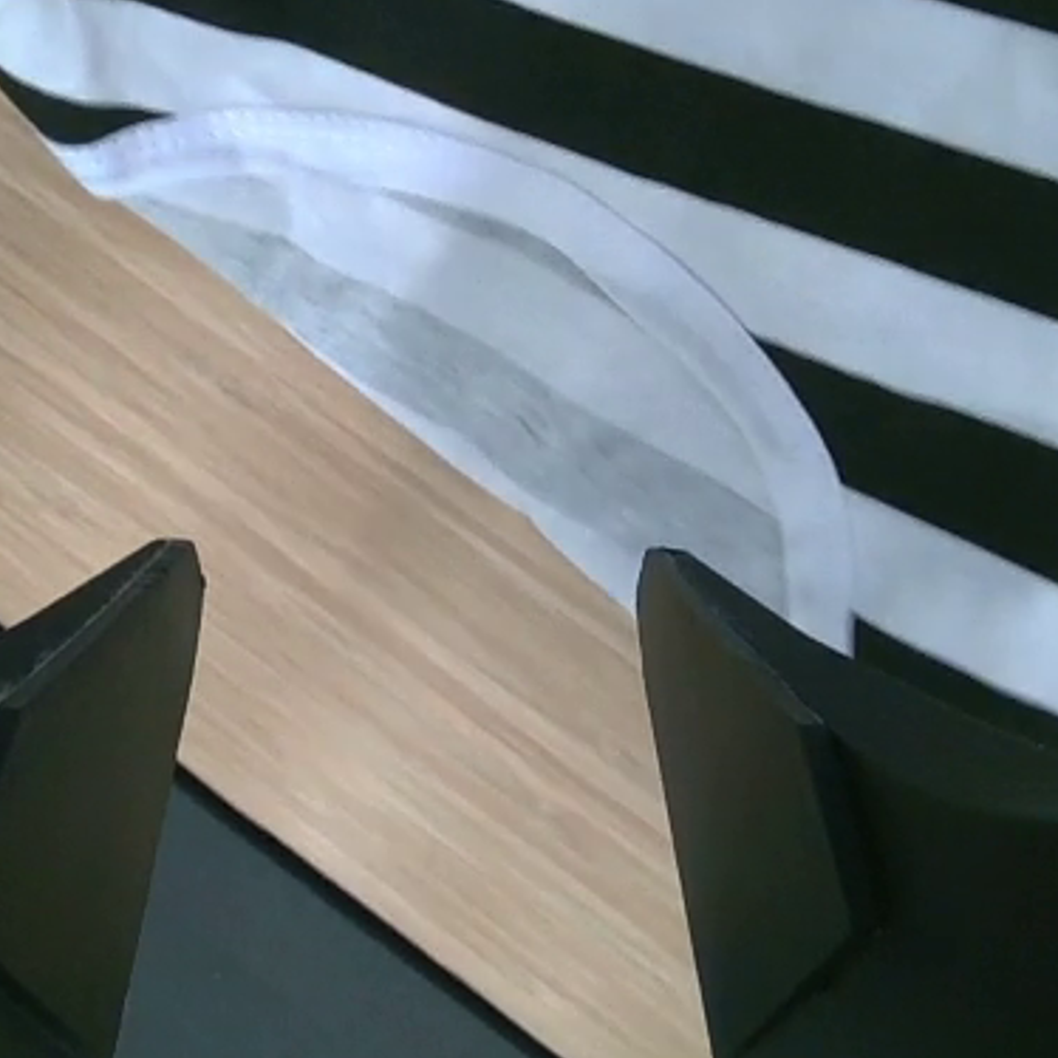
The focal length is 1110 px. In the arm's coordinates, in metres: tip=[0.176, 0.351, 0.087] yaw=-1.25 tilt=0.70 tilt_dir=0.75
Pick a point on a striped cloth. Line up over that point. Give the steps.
Striped cloth: pixel (708, 15)
Going straight down, the gripper lands at: (540, 444)
Gap right in the picture ≈ 0.029 m
Gap up in the picture ≈ 0.077 m
Picture right, in the arm's axes = (cos(yaw), sin(yaw)) = (cos(-1.25), sin(-1.25)) = (0.315, -0.949)
Picture up, in the arm's axes = (-sin(yaw), cos(yaw)) = (0.949, 0.315)
Move = gap right × picture right + gap up × picture up = 0.029 × (0.315, -0.949) + 0.077 × (0.949, 0.315) = (0.082, -0.003) m
Target = tip + move = (0.176, 0.351) + (0.082, -0.003) = (0.258, 0.348) m
Length of the move = √(0.082² + (-0.003)²) = 0.082 m
Lined up before the move (within 0.02 m)? 0.082 ≥ 0.02, so no
